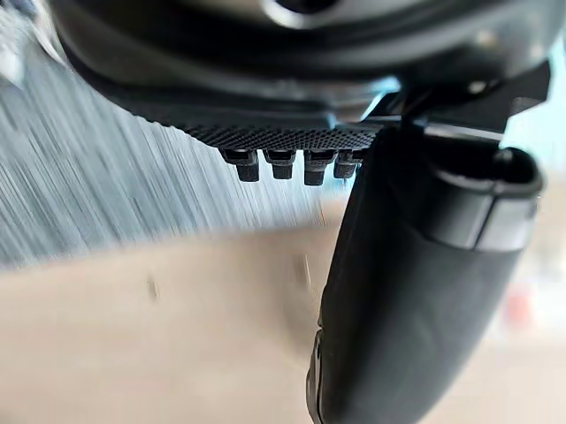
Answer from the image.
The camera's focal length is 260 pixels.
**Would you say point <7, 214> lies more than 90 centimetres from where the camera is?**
no

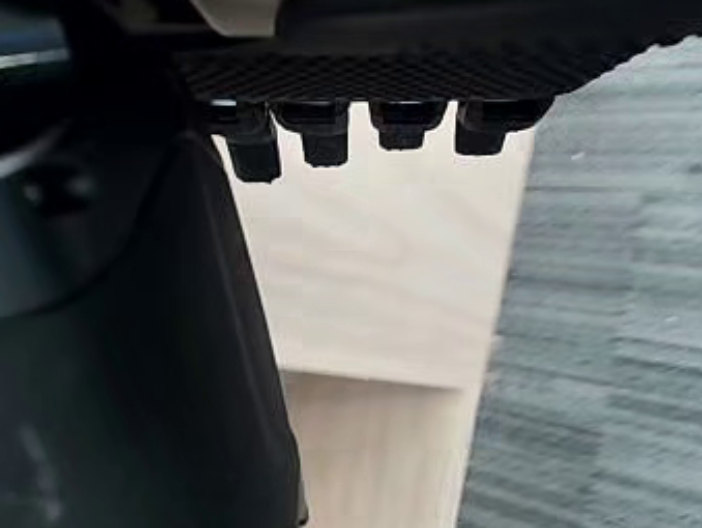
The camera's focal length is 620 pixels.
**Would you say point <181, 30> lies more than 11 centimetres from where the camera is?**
no

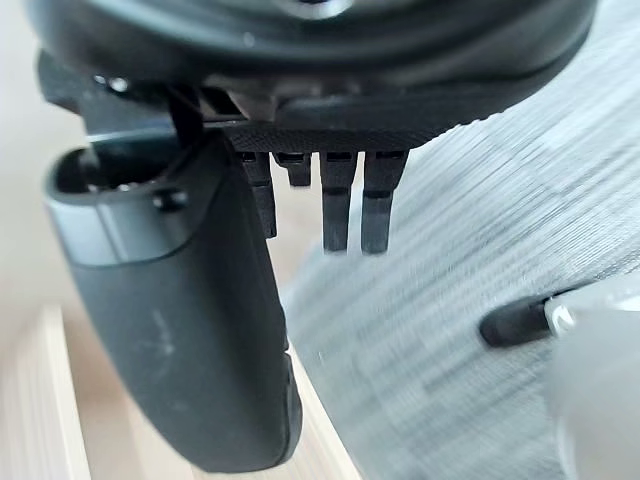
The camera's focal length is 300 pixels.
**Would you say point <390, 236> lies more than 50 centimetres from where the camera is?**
yes

